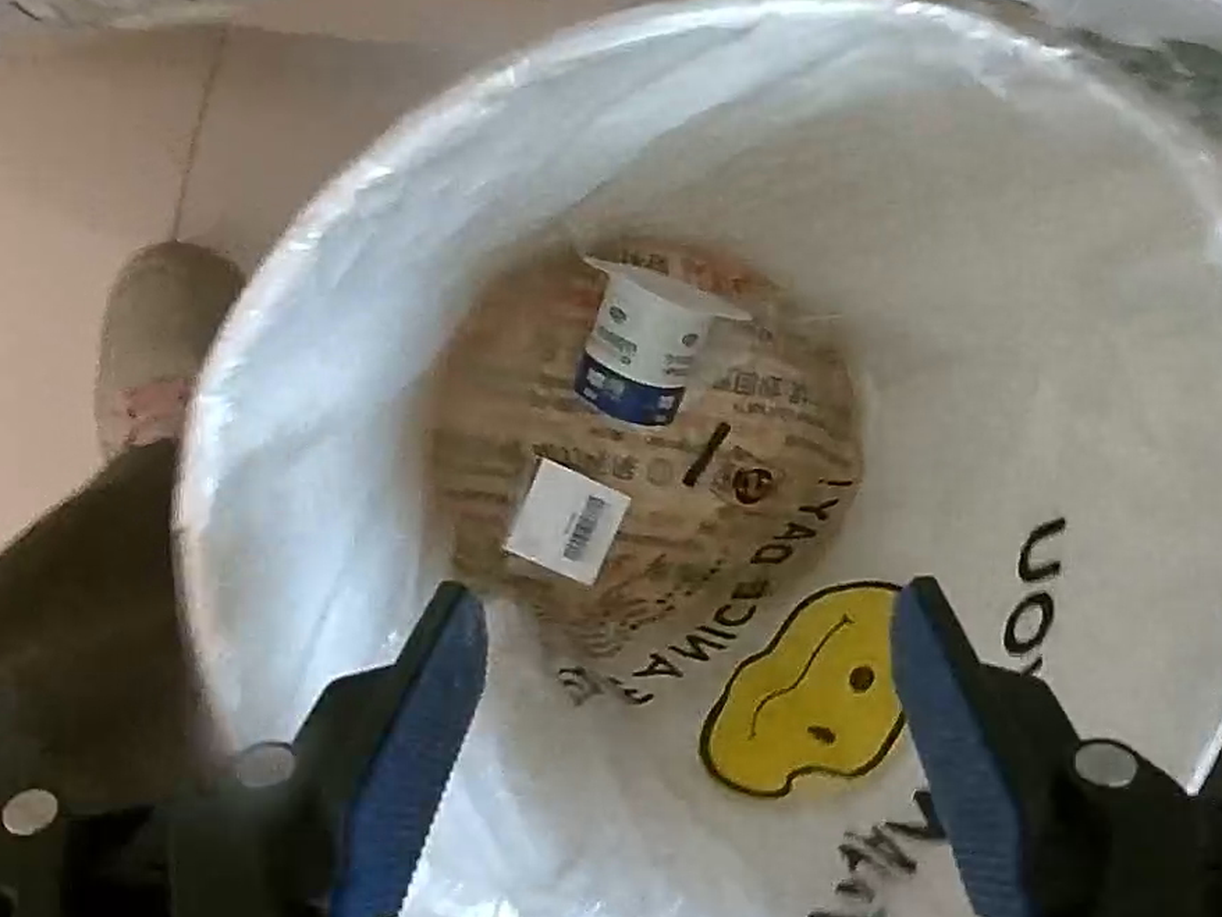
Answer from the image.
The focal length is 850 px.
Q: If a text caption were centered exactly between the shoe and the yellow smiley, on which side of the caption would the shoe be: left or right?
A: Left
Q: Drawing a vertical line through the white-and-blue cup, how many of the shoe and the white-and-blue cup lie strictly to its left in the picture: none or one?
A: One
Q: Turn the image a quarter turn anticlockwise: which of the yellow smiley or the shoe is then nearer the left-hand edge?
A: The shoe
